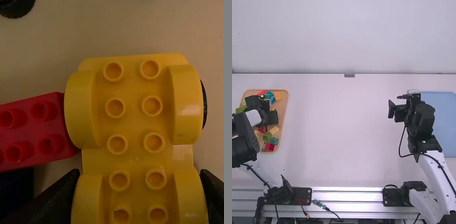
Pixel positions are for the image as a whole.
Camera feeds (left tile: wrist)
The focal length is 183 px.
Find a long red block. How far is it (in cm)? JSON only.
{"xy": [26, 131], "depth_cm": 8.4}
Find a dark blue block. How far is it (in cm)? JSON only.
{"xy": [9, 196], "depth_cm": 8.2}
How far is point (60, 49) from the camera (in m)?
0.103
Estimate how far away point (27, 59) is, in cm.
10.4
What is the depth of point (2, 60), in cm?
10.5
